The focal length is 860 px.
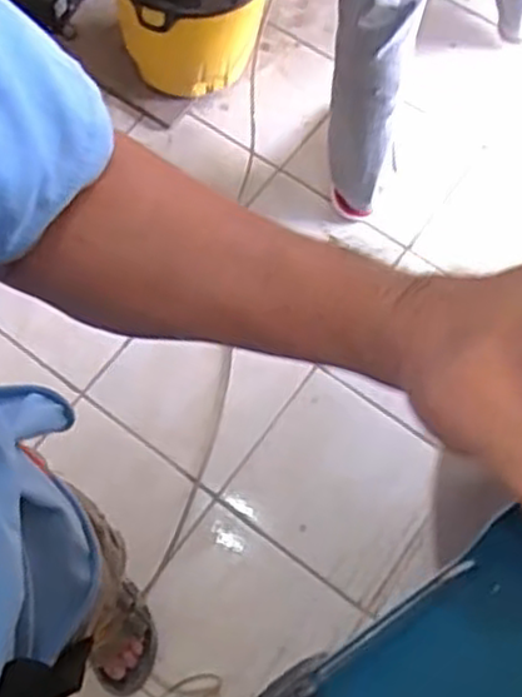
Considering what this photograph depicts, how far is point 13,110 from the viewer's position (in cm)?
33.0

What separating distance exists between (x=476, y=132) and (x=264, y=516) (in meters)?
0.93

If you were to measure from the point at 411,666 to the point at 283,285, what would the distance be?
0.478ft

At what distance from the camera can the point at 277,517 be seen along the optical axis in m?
1.44

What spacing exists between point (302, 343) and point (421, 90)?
1.58 metres

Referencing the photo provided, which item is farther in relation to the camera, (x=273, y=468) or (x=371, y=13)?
(x=273, y=468)

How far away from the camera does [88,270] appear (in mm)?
387

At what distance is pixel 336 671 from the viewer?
1.032 feet

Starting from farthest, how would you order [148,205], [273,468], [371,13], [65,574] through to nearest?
[273,468], [371,13], [65,574], [148,205]

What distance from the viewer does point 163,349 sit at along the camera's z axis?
4.920 feet

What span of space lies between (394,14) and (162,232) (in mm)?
1072

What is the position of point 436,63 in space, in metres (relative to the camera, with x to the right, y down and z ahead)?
(0.364, -0.596, 1.786)

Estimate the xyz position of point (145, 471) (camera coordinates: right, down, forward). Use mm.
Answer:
(-197, 206, 1464)

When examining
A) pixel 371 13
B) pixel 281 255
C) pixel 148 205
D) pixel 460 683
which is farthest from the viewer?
pixel 371 13

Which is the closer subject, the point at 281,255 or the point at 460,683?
the point at 460,683

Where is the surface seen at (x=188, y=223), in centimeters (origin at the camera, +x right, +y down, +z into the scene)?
(-3.3, -5.7, 38.3)

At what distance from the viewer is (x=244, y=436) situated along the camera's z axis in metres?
1.48

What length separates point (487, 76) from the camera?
1819mm

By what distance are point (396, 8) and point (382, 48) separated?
0.07 meters

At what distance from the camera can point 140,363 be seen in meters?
1.50

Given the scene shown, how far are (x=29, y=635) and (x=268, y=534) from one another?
942 mm

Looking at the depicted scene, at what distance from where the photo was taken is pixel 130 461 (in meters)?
1.47
